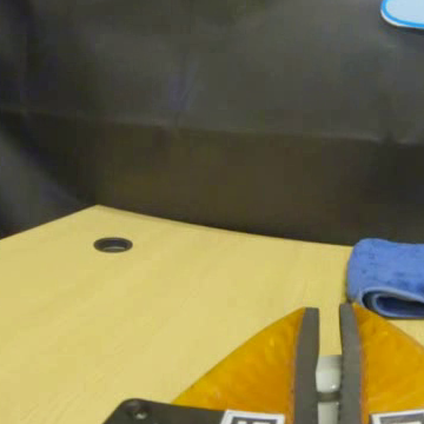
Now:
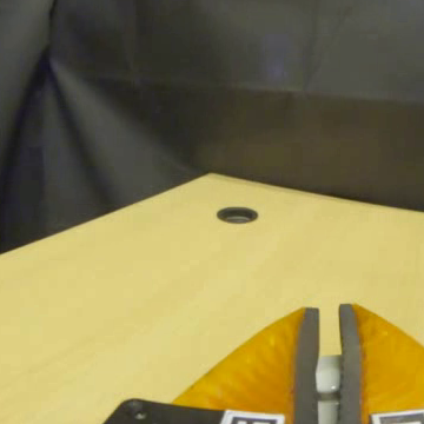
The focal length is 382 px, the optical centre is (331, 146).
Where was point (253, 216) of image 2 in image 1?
[128, 245]
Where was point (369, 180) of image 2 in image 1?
[239, 210]
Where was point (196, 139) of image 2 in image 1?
[79, 171]
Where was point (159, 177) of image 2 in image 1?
[48, 208]
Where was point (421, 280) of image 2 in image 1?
[278, 307]
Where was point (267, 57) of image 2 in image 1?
[142, 89]
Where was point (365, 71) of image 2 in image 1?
[231, 102]
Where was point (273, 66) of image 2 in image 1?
[147, 98]
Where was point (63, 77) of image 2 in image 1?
out of view
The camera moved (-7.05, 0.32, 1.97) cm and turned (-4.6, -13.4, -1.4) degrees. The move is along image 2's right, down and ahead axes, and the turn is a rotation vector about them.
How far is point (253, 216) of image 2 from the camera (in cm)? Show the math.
Same point in image 1: (128, 245)
Lens distortion: too large to triangulate
Depth by eye ≈ 54.9 cm
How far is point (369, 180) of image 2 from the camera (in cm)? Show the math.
Same point in image 1: (239, 210)
Lens distortion: too large to triangulate
Depth by eye ≈ 63.8 cm
